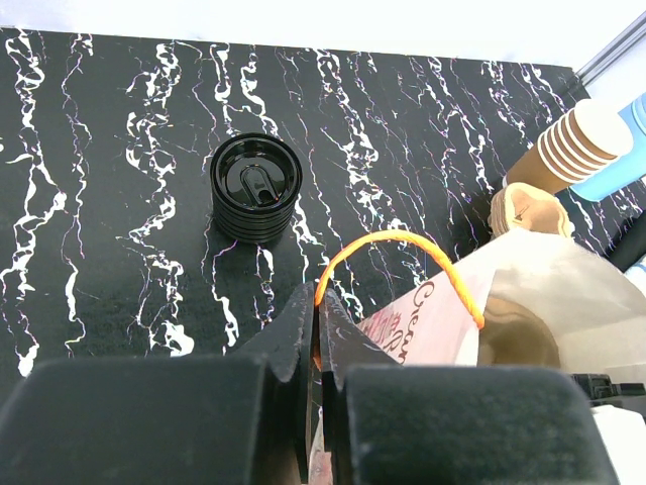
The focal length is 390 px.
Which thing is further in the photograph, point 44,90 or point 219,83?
point 219,83

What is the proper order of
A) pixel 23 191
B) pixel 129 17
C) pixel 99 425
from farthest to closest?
pixel 129 17 → pixel 23 191 → pixel 99 425

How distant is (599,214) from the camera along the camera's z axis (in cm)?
67.2

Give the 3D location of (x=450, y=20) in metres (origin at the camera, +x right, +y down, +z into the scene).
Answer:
(0.207, -0.370, 0.641)

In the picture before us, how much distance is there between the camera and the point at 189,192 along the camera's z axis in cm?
45.4

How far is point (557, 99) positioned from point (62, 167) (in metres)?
0.856

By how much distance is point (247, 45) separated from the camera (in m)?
0.577

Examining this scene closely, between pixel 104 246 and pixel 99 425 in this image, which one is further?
pixel 104 246

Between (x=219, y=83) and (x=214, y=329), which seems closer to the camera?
(x=214, y=329)

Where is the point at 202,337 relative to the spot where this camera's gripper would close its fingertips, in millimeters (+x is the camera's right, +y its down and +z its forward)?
(-121, 73, 246)

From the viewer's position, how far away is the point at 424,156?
1.958ft

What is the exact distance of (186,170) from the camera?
465 mm

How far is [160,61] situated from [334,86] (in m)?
0.246

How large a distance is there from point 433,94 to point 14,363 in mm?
663

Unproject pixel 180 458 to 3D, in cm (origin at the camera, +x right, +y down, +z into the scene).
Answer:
(-1.3, 1.9, 3.4)

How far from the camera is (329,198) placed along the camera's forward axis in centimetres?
51.2

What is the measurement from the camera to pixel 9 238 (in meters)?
0.377

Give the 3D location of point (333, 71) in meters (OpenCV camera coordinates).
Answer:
(0.014, -0.272, 0.610)

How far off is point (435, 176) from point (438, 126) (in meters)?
0.102

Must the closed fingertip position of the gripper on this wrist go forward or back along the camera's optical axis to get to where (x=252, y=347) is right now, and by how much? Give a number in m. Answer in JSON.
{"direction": "back", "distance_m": 0.061}

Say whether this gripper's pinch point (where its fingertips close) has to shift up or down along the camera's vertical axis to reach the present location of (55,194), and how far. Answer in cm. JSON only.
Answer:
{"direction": "up", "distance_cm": 7.3}

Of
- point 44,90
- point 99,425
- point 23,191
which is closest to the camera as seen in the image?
point 99,425

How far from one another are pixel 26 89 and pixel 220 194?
0.923 feet

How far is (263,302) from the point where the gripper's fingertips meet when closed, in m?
0.290

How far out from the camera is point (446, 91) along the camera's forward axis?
26.63 inches

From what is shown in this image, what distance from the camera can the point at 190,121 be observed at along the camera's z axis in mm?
493

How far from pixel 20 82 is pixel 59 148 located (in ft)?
0.321
